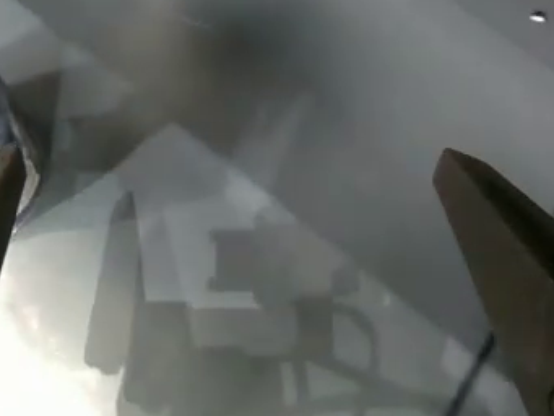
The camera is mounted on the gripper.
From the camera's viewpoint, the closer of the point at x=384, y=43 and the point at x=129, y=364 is the point at x=129, y=364.
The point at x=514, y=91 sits 30cm from the camera.
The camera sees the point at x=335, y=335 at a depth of 23cm.
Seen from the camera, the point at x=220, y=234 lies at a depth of 23cm.
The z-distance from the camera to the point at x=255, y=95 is 26cm.
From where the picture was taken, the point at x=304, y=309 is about 23cm away.
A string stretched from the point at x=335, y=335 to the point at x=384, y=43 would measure 16cm.
